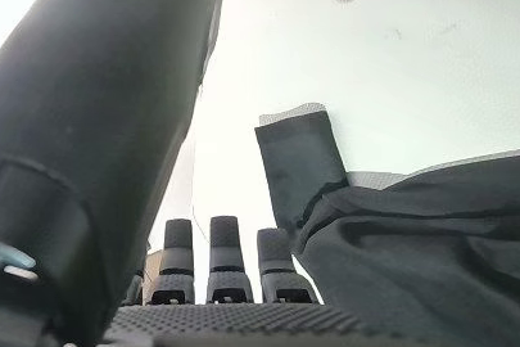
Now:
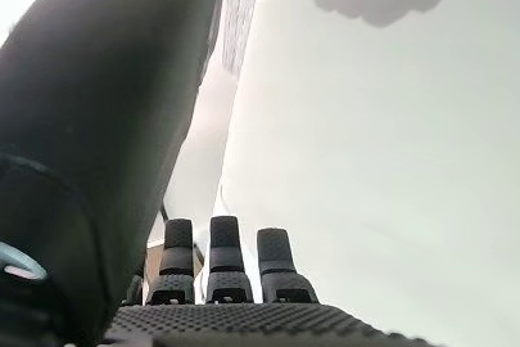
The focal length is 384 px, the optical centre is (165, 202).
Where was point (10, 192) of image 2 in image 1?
on the gripper
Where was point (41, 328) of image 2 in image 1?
on the gripper
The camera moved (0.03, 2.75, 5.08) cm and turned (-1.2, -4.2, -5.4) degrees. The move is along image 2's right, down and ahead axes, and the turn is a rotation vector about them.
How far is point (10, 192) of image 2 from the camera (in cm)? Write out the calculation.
Same point in image 1: it moves with the camera, so can't triangulate
Estimated depth ≈ 4.9 cm
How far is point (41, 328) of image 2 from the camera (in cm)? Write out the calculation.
Same point in image 1: it moves with the camera, so can't triangulate
Estimated depth ≈ 5.3 cm
